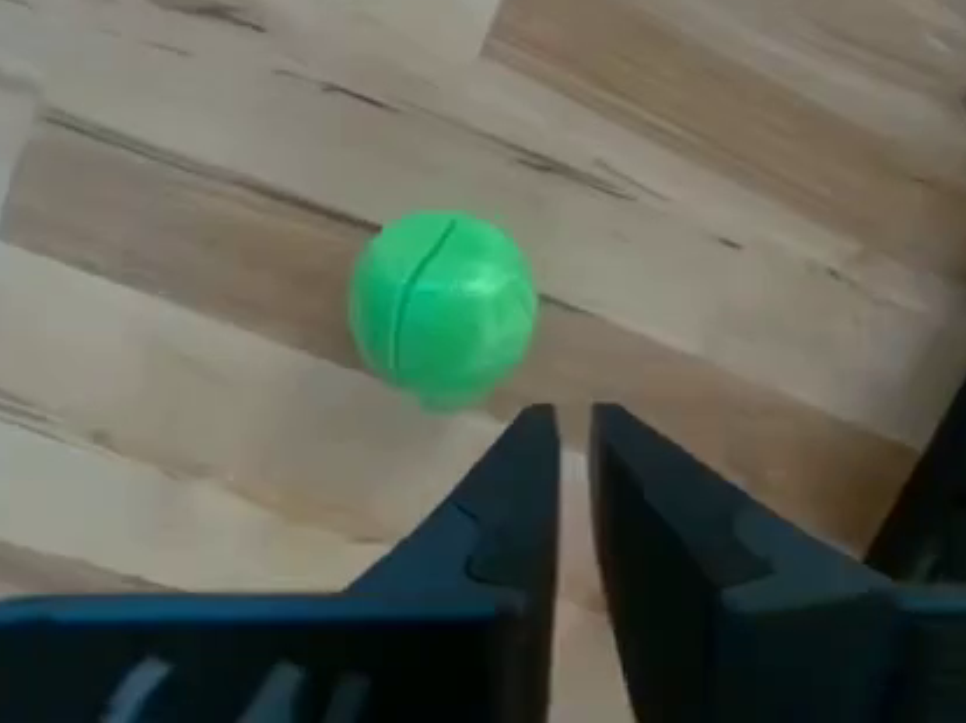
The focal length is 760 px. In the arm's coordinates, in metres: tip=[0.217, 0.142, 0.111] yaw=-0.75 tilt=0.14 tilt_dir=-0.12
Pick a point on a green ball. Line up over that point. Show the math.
Green ball: at (444, 309)
Going straight down, the gripper lands at: (507, 296)
Error right in the image ≈ -0.016 m
Error up in the image ≈ -0.002 m
Image right, in the arm's axes = (cos(yaw), sin(yaw)) = (cos(-0.75), sin(-0.75)) = (0.732, -0.682)
Image up, in the arm's axes = (-sin(yaw), cos(yaw)) = (0.682, 0.732)
Move = error right × image right + error up × image up = -0.016 × (0.732, -0.682) + (-0.002) × (0.682, 0.732) = (-0.013, 0.009) m
Target = tip + move = (0.217, 0.142) + (-0.013, 0.009) = (0.204, 0.151) m
Length of the move = √((-0.013)² + 0.009²) = 0.016 m
Lined up already (within 0.02 m)? 0.016 < 0.02, so yes
